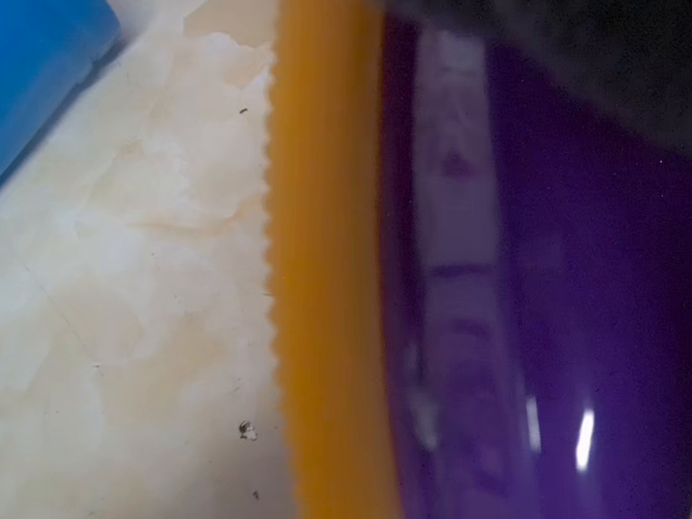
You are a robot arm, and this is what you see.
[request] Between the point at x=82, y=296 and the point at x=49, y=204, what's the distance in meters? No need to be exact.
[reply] 0.03 meters
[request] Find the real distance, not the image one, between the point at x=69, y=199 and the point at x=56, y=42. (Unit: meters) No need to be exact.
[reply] 0.04 meters
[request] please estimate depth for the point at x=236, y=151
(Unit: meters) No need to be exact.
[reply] 0.15 meters
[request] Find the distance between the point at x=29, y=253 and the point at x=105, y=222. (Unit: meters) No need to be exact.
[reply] 0.02 meters
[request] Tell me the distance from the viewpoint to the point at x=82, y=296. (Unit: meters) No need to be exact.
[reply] 0.15 meters
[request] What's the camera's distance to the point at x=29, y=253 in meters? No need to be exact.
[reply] 0.16 meters
